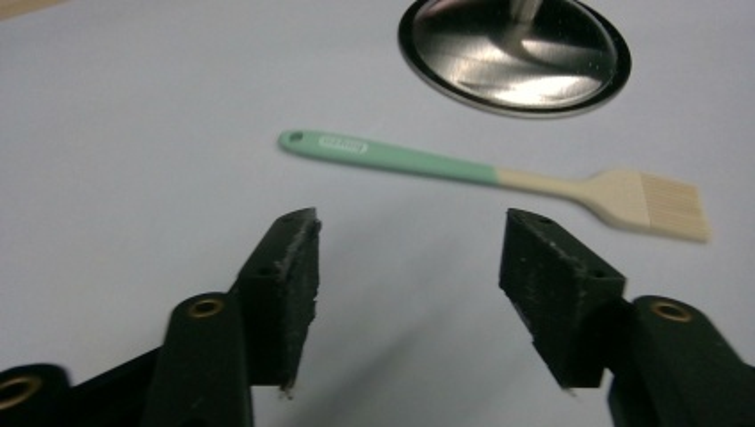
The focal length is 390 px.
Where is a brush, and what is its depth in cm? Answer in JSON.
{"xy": [499, 178], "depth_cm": 18.8}
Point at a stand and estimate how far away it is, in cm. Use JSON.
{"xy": [515, 52], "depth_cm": 23.7}
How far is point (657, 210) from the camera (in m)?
0.175
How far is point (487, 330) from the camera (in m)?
0.153
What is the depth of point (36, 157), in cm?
20.3
